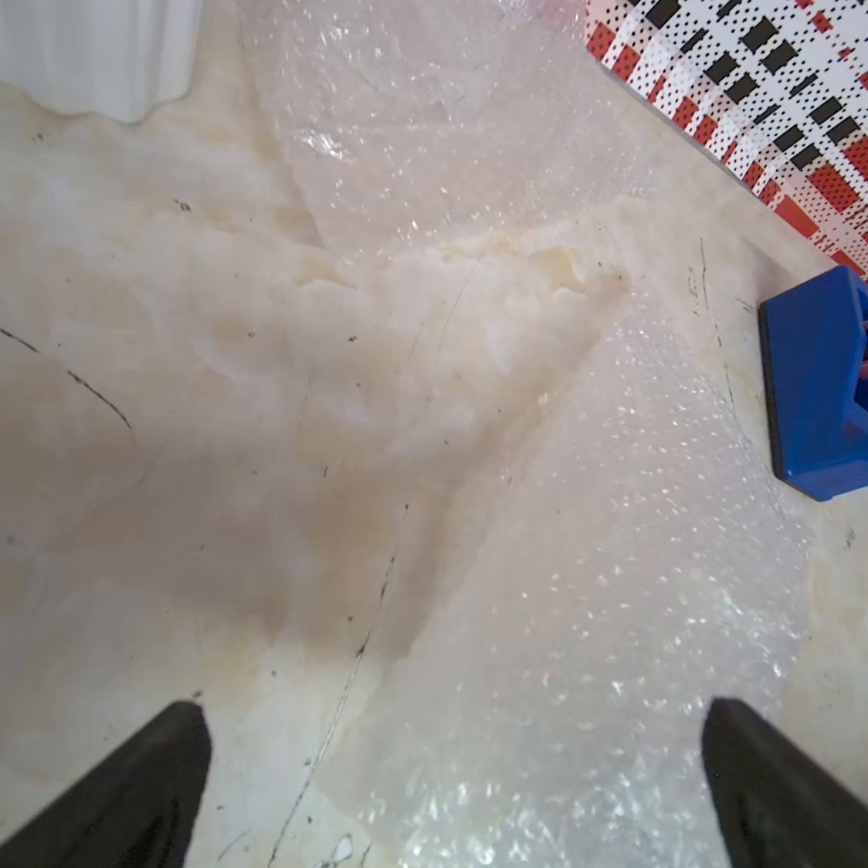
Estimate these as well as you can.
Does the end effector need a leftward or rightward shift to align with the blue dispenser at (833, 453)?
right
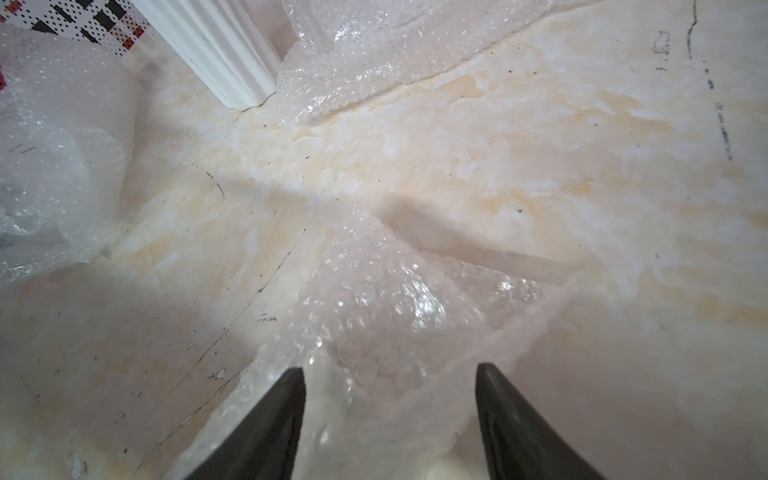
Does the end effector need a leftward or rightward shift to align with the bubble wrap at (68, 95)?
left
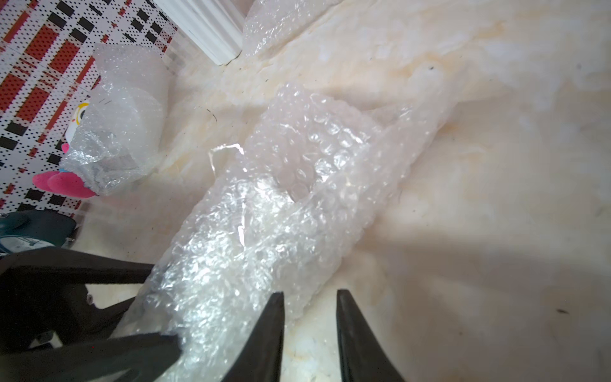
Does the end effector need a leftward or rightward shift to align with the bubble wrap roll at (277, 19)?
left
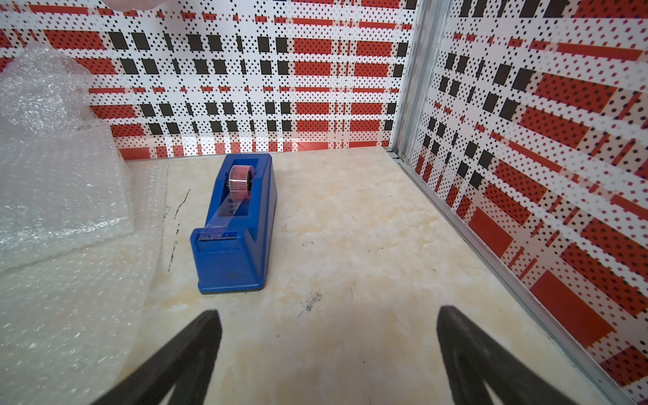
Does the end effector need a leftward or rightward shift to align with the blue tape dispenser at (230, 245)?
left
